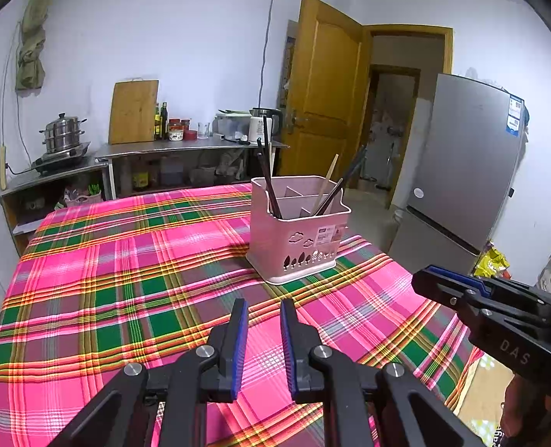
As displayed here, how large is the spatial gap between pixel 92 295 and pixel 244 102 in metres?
1.793

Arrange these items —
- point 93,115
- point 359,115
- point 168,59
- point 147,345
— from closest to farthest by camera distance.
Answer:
point 147,345 < point 93,115 < point 168,59 < point 359,115

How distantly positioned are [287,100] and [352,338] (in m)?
1.602

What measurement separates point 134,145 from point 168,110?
398 mm

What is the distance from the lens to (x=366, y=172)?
364.5 centimetres

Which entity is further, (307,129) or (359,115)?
(359,115)

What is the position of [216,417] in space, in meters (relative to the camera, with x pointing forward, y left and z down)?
(0.168, 0.056, 0.186)

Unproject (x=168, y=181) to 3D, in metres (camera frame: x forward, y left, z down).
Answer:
(1.529, 0.740, -0.304)

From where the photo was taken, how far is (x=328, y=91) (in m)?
1.626

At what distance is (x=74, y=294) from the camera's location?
0.833ft

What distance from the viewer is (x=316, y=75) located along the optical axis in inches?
59.13

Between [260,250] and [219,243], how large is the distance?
0.330 feet

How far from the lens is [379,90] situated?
10.152 feet

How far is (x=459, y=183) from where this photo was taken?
86.7cm

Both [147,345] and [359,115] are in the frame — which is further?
[359,115]

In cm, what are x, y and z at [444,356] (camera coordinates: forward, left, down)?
(24.9, -26.2, 19.4)

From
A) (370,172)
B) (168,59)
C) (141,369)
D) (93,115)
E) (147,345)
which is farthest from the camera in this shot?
(370,172)

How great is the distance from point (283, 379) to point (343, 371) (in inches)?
7.78

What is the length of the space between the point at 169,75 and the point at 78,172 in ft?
3.034

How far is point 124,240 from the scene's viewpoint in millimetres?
398

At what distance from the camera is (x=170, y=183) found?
1.540 metres

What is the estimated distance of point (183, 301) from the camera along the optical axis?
11.83 inches

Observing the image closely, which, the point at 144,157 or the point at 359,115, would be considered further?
the point at 359,115
